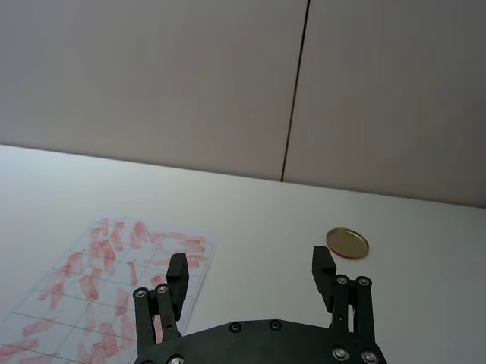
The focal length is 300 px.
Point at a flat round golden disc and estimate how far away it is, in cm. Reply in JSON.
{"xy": [347, 241], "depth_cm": 45.9}
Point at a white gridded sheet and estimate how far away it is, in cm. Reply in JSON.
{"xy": [115, 281], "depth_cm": 38.5}
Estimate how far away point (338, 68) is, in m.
0.47
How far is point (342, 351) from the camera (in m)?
0.10
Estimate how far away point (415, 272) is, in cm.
42.5
